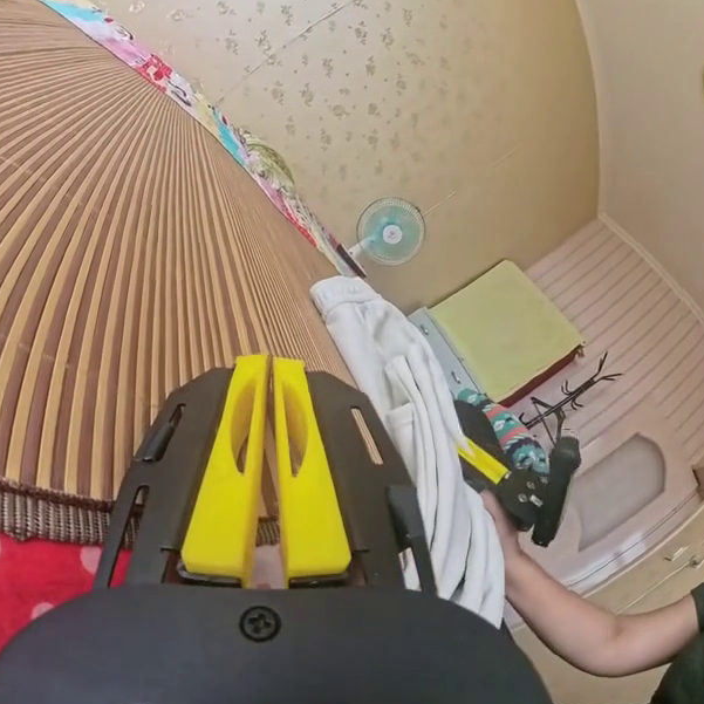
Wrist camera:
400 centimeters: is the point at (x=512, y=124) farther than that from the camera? No
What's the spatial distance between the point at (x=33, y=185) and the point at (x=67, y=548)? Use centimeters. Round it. About 19 centimeters, straight-line.
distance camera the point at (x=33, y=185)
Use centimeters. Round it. The camera is 11 centimeters from the point at (x=33, y=185).
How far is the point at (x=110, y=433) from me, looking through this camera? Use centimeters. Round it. About 10 centimeters from the camera.
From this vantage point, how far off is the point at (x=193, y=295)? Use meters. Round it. 0.21 meters.
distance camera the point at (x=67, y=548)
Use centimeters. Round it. Looks like 6 centimeters.
